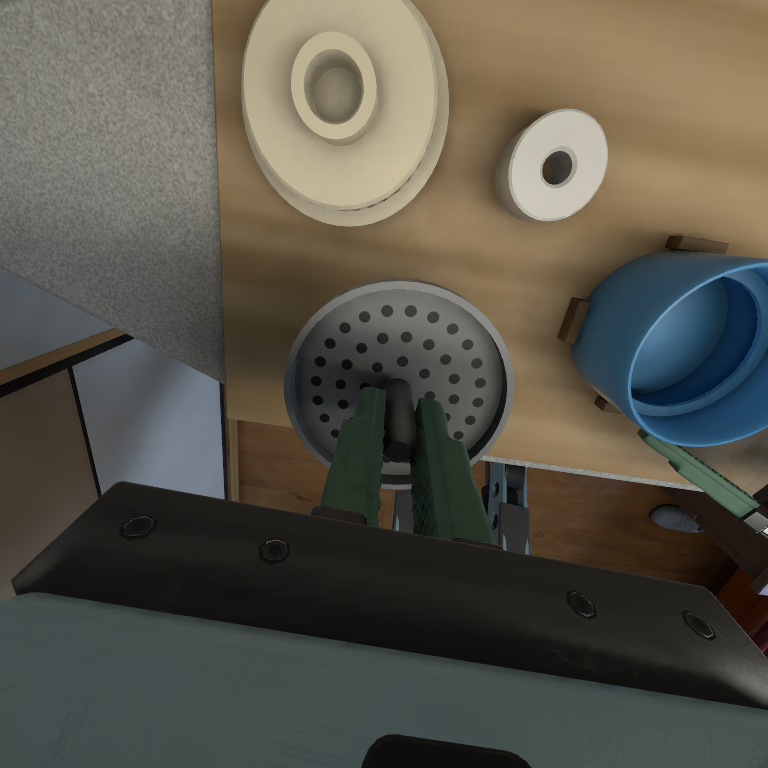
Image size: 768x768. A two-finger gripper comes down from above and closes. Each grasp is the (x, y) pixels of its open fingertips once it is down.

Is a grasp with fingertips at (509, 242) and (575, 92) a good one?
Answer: Yes

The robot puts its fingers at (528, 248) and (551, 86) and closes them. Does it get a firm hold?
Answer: Yes

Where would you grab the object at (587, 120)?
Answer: [[533, 100], [548, 236]]

